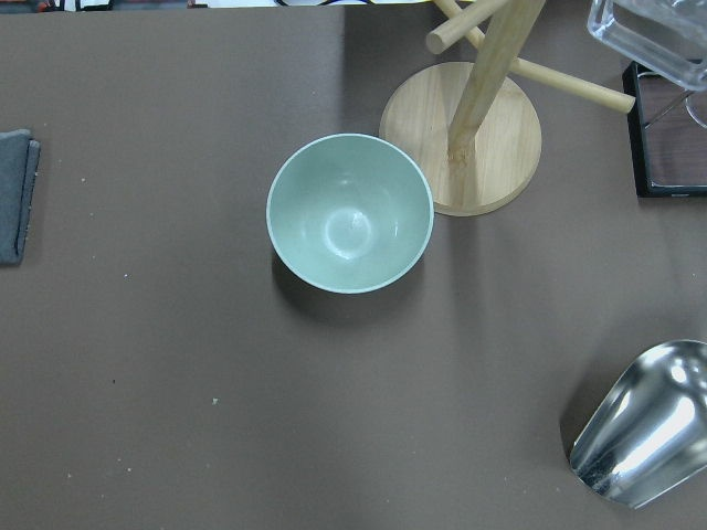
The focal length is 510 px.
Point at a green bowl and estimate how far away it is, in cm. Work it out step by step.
Position in the image: (349, 212)
Edge pixels: (276, 177), (424, 250)
Apparent span = sqrt((424 - 276)^2 + (250 - 177)^2) = 165 px
Real span: about 13.4 cm
Distance = focal length * real span / apparent span = 510 * 13.4 / 165 = 41.4 cm
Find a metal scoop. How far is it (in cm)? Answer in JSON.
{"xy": [642, 444], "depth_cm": 41.4}
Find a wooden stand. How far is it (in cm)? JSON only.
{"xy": [465, 122], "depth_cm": 42.3}
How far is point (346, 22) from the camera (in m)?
0.510
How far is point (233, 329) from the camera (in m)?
0.449
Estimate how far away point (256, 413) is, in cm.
43.5
